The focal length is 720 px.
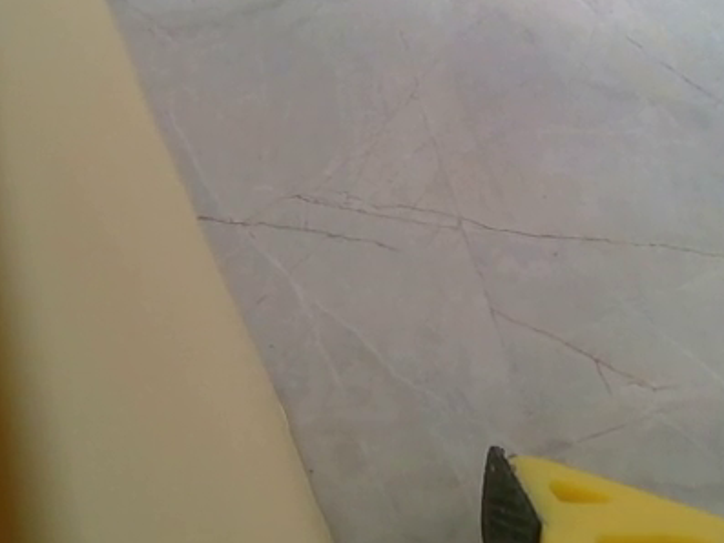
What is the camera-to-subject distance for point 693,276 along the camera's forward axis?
117mm

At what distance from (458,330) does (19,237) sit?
0.074 m

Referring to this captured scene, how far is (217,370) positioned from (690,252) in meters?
0.079

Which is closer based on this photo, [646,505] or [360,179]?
[646,505]

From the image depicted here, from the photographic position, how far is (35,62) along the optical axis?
137 millimetres

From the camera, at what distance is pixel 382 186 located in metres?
0.128

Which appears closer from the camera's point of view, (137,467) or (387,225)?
(137,467)

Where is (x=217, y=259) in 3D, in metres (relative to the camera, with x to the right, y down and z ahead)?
(-0.024, -0.002, 0.122)

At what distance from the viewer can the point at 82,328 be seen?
111 millimetres

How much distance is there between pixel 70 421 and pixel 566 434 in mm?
71

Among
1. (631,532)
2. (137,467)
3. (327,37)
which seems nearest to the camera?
(631,532)

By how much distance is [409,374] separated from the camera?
0.365 ft

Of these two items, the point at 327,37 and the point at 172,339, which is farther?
the point at 327,37

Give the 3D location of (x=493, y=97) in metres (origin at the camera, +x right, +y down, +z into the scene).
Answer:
(0.025, -0.034, 0.137)

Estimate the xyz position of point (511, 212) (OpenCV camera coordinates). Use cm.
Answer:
(2.6, -1.0, 12.4)

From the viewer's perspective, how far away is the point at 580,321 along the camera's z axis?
0.114 metres

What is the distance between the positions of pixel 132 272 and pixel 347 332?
3.7 cm

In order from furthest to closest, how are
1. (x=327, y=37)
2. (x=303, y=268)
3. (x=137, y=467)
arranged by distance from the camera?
(x=327, y=37), (x=303, y=268), (x=137, y=467)

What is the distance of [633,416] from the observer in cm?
10.7

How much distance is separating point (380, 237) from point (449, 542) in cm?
4.9

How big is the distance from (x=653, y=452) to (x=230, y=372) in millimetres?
63

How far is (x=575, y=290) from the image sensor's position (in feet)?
0.384

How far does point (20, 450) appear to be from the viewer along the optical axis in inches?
3.90
